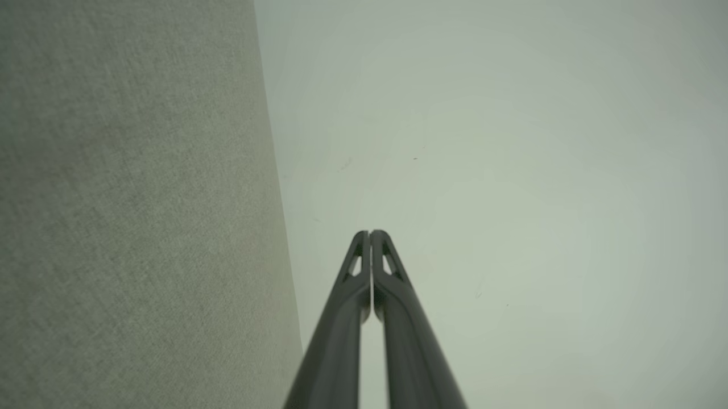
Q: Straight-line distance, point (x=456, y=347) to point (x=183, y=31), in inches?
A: 35.2
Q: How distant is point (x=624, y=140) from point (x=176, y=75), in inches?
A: 26.7
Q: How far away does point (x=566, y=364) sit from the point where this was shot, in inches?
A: 29.0
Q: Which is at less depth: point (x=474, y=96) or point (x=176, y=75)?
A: point (x=176, y=75)
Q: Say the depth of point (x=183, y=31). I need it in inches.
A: 6.5
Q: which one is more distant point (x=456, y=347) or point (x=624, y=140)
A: point (x=456, y=347)
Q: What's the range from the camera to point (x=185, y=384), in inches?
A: 6.8
